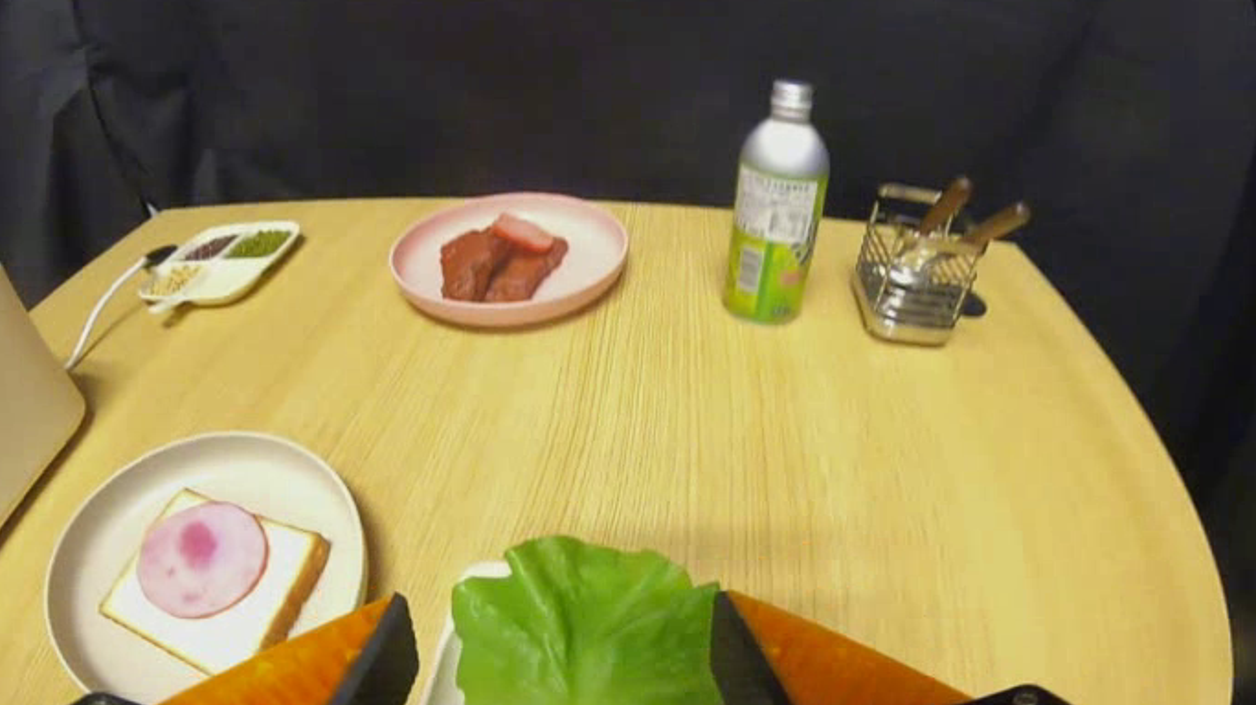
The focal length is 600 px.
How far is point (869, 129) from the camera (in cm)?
56.5
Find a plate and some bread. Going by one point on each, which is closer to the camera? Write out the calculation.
Plate: at (564, 213), depth ≈ 57.1 cm
Bread: at (213, 639), depth ≈ 21.0 cm
Compare the depths: 21.0 < 57.1
Closer: bread
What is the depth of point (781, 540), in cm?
28.0
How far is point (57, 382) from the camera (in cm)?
31.9
